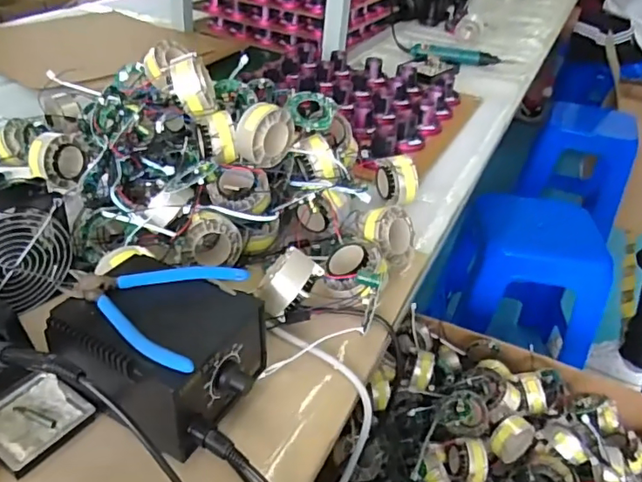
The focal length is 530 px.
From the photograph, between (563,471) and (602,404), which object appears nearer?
(563,471)

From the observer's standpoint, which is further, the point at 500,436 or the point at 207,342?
the point at 500,436

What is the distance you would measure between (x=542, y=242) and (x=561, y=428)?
516 millimetres

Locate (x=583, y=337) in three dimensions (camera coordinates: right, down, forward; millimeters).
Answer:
(617, 228, 1306)

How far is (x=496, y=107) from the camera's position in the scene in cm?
105.6

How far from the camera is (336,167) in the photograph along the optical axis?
643 mm

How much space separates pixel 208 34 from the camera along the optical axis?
146.7cm

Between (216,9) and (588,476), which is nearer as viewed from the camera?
(588,476)

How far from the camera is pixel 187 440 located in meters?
0.379

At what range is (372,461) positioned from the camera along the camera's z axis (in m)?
0.793

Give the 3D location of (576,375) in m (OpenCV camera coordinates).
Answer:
(0.454, 0.240, 0.987)

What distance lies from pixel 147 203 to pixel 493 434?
0.614 meters

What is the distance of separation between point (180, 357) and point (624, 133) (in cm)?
192.4

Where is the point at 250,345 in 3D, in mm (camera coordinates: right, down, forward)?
(-60, 87, 441)

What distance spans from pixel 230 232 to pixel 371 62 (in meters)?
0.709

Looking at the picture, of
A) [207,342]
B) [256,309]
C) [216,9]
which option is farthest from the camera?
[216,9]

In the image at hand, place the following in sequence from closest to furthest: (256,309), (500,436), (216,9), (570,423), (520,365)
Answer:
(256,309) → (500,436) → (570,423) → (520,365) → (216,9)

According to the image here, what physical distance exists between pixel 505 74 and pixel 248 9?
66.7 cm

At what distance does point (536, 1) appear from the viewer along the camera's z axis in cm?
222.4

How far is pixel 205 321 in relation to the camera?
1.301 feet

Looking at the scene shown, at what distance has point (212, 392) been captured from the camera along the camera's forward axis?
40.3 cm

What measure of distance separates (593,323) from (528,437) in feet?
1.866

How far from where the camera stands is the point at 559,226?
1.347m
